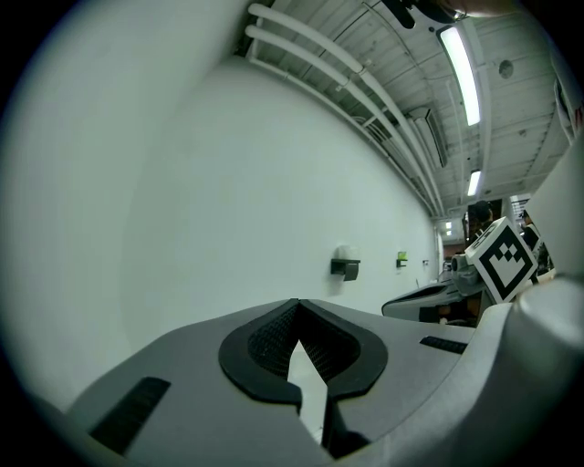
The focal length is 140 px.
What depth would a depth sensor at the camera report for point (318,233)? A rough figure will do. -> approximately 79 centimeters
Estimate the camera's range to point (371,228). A rough figure will do. -> approximately 113 centimeters
Distance of point (318,233) relative to point (371,228)? A rough figure will do. -> approximately 63 centimeters
closest to cam between point (416,228) and point (394,230)? -> point (394,230)
what is distance of point (388,200) to the camera
A rough figure will do. -> approximately 142 centimeters
Tell me how far into the scene point (241,168) sits, measured from the camera. A rough figure will do. -> approximately 59 centimeters
